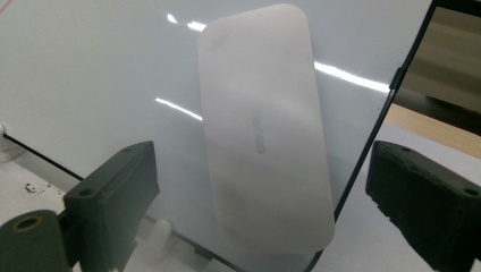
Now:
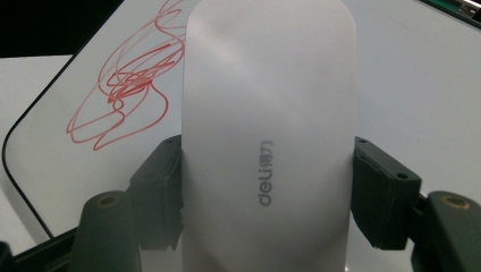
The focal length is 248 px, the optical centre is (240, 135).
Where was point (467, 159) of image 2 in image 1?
out of view
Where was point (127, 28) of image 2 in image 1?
out of view
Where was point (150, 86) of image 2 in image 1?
out of view
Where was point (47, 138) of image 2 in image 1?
out of view
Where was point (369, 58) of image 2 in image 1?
out of view
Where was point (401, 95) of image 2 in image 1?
out of view
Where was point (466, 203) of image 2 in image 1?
on the gripper
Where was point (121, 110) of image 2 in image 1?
out of view
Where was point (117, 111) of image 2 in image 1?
out of view
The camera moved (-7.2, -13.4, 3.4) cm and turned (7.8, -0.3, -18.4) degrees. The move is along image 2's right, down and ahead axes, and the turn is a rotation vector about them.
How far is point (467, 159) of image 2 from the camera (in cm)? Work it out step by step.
Same point in image 1: out of view, so can't triangulate
Depth by eye ≈ 13.8 cm
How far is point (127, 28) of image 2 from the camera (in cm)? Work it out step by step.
Same point in image 1: out of view, so can't triangulate
Depth by eye ≈ 21.0 cm
